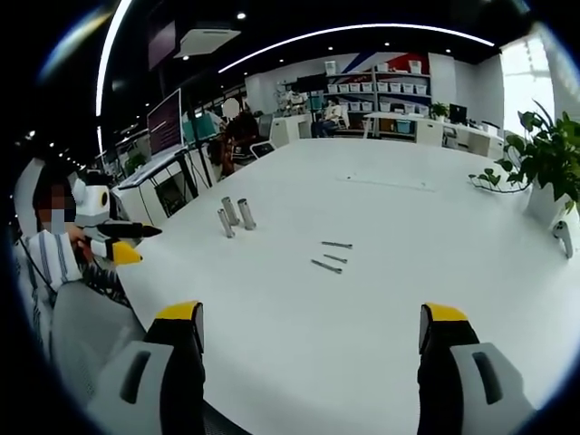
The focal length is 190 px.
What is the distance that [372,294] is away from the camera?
228 mm

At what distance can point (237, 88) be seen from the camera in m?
4.73

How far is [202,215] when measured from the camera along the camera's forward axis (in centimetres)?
48.4

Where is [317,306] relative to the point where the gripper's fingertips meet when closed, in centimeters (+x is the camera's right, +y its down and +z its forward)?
(1.5, 4.7, 10.3)

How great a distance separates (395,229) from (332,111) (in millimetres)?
4300

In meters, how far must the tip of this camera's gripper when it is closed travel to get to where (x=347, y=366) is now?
0.11

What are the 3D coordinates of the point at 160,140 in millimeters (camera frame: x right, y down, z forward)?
(-616, -355, 611)

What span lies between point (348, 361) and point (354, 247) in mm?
182

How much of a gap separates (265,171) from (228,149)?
176.2cm

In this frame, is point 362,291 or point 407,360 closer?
point 407,360

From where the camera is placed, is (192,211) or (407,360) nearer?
(407,360)

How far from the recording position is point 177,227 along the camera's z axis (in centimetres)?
45.0

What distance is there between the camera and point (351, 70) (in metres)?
3.82

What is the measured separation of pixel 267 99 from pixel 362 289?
6.12 m

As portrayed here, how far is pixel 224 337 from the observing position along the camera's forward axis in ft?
0.66

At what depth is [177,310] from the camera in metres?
0.08

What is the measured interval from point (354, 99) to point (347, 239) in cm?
516.9

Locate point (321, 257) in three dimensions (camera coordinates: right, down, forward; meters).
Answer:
(0.030, 0.057, 0.300)

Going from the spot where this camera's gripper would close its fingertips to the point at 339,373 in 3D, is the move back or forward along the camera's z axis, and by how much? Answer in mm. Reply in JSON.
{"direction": "forward", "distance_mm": 26}

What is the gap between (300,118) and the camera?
3.44 m

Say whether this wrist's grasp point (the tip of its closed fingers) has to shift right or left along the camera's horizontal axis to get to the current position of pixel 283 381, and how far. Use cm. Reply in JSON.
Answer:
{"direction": "left", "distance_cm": 2.4}

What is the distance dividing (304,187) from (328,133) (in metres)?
3.70

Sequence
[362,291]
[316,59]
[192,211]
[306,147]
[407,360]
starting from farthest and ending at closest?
[316,59], [306,147], [192,211], [362,291], [407,360]

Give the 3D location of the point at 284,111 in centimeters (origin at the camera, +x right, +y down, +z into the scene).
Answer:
(-46.3, -279.5, 427.3)

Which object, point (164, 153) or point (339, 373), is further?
point (164, 153)

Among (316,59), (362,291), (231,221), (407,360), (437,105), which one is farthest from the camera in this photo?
(316,59)

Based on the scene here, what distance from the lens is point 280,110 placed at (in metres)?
4.77
